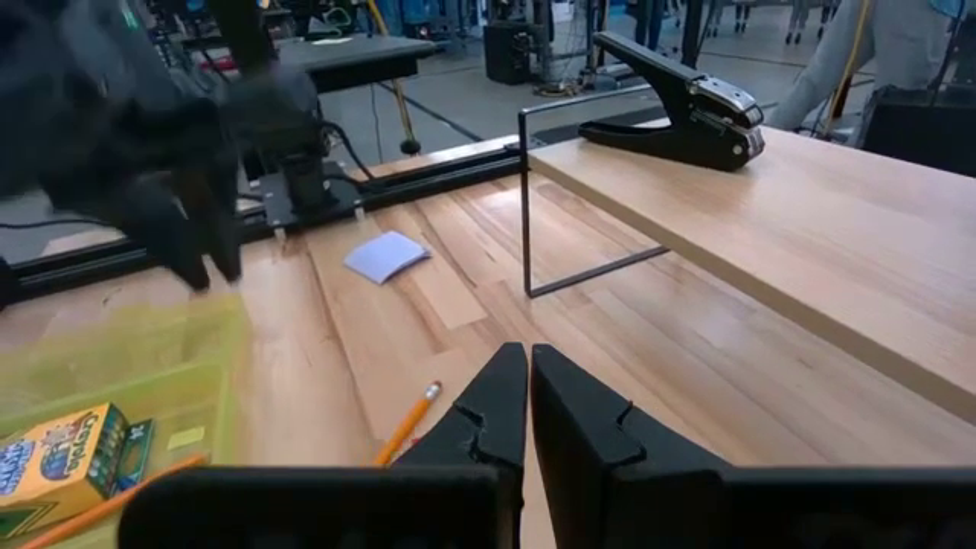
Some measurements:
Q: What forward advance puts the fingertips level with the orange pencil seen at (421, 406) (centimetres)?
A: 22.0
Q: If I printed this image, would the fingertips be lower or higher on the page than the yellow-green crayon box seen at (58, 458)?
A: higher
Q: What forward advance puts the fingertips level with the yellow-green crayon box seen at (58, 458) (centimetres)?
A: 16.0
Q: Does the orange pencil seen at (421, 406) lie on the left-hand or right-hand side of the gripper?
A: left
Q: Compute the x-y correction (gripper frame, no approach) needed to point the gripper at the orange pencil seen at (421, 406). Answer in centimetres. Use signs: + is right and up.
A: (-5.9, -16.4)
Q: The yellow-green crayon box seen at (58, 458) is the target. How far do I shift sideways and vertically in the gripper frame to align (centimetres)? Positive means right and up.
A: (-28.5, -16.3)
